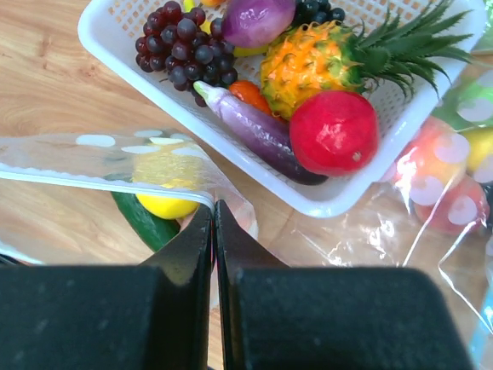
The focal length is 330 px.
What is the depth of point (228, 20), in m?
0.33
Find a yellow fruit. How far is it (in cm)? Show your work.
Position in the image: (480, 137)
Edges: (476, 128), (482, 160)
Apparent span = sqrt((482 - 476)^2 + (160 - 128)^2) = 33 px
Physical span: about 2.8 cm
Depth = focal length * physical span / apparent span = 330 * 2.8 / 33 = 28.0 cm
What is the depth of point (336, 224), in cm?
37.8
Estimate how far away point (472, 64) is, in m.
0.31
